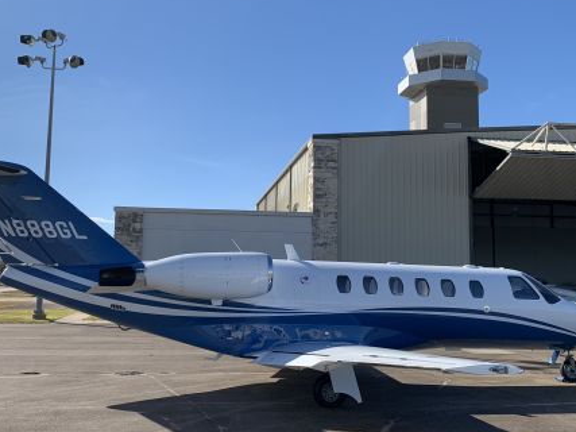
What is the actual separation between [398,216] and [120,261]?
20.1 metres

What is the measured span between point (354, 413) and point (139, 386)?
433 centimetres

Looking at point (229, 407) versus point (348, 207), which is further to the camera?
point (348, 207)

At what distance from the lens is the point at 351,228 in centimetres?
2869

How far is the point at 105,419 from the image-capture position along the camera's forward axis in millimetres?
8838

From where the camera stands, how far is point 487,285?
12.3m

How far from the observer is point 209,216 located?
27.1m

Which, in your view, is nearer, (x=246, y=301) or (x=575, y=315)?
(x=246, y=301)

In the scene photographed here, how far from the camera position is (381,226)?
1137 inches

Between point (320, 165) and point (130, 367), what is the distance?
55.5 feet

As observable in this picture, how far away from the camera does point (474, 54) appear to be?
136ft

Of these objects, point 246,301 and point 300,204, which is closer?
point 246,301

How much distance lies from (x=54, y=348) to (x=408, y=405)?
10836 millimetres

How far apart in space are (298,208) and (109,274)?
23.1m

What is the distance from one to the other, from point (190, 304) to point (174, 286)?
1.86 feet

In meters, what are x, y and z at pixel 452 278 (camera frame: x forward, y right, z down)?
(12.11, 3.35, 1.27)

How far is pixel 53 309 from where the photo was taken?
34.0 m

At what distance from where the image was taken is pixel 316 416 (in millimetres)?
9333

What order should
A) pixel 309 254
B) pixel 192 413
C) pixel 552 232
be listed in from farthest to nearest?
1. pixel 552 232
2. pixel 309 254
3. pixel 192 413

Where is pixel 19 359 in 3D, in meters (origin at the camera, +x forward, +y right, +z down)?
(14.55, -6.68, 3.57)

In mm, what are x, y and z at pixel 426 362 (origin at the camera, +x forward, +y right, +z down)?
(8167, 1900, 2002)

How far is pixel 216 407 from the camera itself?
9775mm

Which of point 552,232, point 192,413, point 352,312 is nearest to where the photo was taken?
point 192,413
